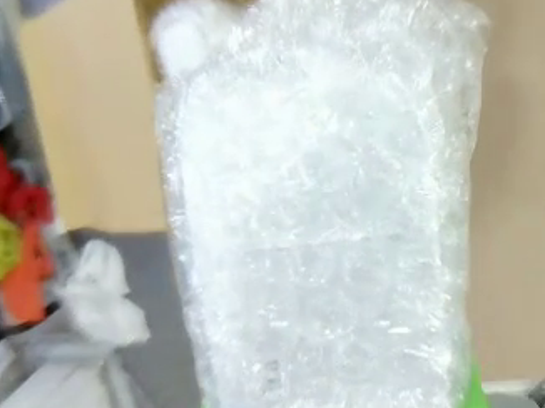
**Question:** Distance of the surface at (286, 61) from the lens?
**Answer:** Around 10.3 cm.

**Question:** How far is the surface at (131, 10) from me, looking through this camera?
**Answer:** Around 51.4 cm.

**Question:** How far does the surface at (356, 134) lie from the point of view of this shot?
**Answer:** Around 10.3 cm.

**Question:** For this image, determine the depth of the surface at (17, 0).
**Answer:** Around 162.4 cm.

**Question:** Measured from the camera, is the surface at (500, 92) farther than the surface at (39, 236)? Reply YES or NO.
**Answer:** NO.

